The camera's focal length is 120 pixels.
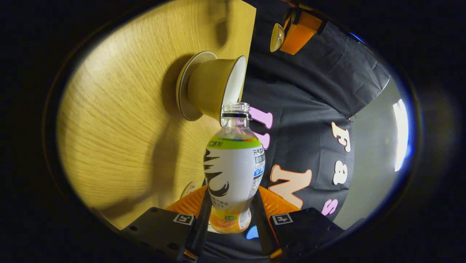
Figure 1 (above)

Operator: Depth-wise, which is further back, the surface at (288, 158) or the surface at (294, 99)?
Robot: the surface at (294, 99)
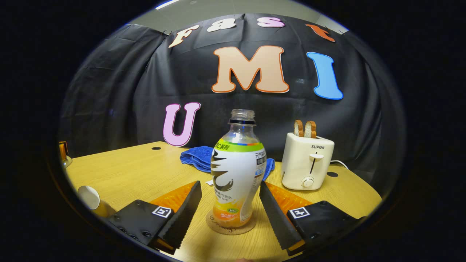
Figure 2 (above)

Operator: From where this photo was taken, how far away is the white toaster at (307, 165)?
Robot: 0.22 metres
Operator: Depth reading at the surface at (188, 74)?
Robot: 0.56 metres
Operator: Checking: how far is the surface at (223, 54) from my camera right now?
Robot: 0.48 metres
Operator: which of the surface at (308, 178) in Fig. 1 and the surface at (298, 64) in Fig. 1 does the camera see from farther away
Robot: the surface at (298, 64) in Fig. 1
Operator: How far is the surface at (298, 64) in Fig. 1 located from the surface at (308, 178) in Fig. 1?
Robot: 0.98 metres
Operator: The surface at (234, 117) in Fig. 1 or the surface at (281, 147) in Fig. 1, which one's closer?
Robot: the surface at (234, 117) in Fig. 1
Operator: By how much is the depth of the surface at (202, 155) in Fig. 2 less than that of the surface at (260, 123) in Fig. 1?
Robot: 0.30 metres
